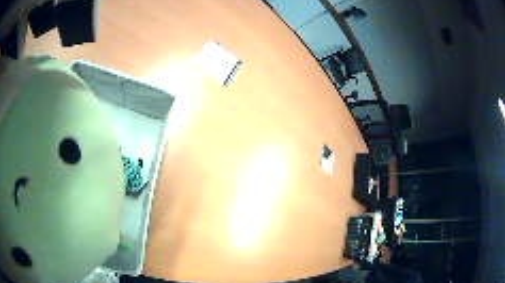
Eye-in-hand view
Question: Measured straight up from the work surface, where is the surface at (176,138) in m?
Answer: 0.000 meters

